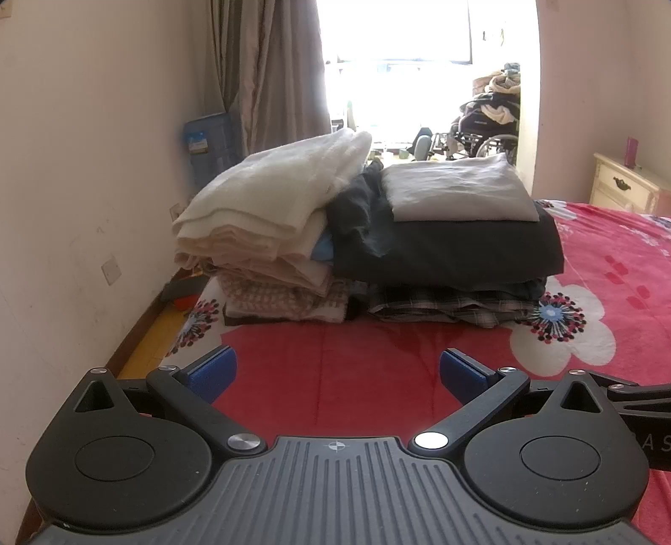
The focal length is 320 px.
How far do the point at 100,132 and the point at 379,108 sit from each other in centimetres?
275.6

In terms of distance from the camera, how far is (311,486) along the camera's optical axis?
49 mm

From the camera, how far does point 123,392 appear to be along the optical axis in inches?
3.11

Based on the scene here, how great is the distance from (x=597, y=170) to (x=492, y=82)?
893 mm

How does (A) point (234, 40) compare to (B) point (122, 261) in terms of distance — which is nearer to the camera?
(B) point (122, 261)

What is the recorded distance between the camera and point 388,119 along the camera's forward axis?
3.010 meters

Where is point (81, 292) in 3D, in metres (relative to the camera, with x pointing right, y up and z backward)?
(-0.850, -0.065, -0.813)

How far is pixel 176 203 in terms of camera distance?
138.0 centimetres

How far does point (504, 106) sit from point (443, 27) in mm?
1570

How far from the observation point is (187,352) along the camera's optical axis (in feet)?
1.355

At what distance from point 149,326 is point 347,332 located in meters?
1.108

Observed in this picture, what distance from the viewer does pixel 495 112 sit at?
1.716 m

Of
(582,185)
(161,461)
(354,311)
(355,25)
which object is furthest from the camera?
(355,25)

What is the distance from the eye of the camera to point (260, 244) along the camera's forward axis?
33.7 cm

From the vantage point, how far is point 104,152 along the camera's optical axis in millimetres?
879

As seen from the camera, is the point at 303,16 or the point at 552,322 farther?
the point at 303,16

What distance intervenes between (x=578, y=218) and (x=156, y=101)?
1674 mm

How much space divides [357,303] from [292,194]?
183 mm

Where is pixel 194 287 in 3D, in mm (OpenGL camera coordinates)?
(-617, -63, -1301)

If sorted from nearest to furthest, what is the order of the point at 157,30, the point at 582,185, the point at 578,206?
the point at 578,206, the point at 157,30, the point at 582,185

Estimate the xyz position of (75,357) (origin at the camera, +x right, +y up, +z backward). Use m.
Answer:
(-0.852, -0.276, -0.752)

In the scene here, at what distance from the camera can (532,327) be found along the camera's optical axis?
394 millimetres

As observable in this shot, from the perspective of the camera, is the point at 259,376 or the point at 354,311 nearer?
the point at 259,376
